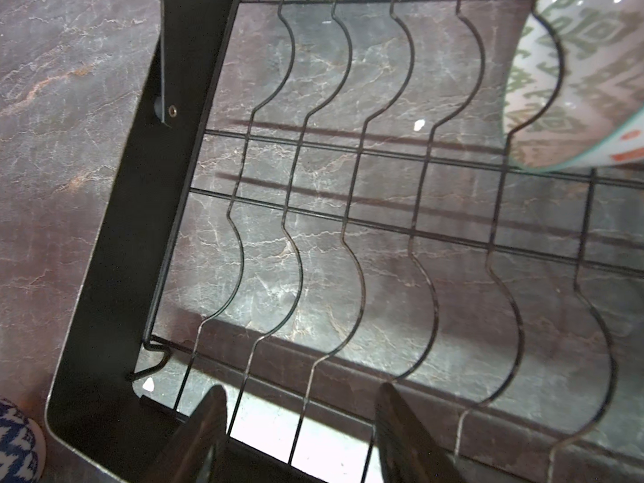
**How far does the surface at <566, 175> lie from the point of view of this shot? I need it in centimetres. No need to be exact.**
About 17 cm

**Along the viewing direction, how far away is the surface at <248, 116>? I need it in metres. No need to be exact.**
About 0.21 m

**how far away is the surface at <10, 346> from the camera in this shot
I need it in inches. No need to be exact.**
About 9 in

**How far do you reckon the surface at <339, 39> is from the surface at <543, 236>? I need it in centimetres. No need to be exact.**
About 17 cm

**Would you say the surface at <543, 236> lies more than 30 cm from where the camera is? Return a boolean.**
False

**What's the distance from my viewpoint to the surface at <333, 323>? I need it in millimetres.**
About 183 mm

